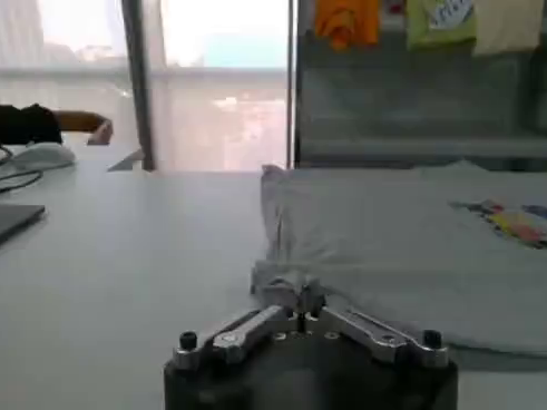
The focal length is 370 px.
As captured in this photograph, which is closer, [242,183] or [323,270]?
[323,270]

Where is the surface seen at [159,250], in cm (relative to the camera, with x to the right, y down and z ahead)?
(-11.6, 4.6, 37.6)

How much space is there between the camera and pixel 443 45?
3.417ft

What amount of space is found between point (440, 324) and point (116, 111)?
1.816 metres

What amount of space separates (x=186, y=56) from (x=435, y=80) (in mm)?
1056

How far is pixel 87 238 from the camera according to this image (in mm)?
399

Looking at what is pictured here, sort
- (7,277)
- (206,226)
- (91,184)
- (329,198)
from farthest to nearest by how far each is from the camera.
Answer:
1. (91,184)
2. (329,198)
3. (206,226)
4. (7,277)

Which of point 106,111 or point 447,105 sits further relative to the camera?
point 106,111

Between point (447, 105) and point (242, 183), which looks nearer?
point (242, 183)

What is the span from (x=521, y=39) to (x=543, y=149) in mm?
355

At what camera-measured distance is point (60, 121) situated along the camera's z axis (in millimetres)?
1627

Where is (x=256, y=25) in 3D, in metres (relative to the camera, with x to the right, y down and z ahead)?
(-0.071, -0.767, 1.573)

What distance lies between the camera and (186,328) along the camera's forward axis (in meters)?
0.266

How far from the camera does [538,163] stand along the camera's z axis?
1397mm

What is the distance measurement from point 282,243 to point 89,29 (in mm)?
1717

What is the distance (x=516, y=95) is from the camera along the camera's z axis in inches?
56.67

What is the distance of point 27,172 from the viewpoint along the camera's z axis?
1.996 feet

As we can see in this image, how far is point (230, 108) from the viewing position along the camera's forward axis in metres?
1.707

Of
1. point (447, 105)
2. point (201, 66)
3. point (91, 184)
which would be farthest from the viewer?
point (201, 66)

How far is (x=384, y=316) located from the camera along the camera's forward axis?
27.5 cm

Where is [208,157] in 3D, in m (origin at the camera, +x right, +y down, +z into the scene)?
(-0.314, -0.230, 1.798)

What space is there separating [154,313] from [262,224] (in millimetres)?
182

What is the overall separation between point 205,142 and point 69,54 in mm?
726
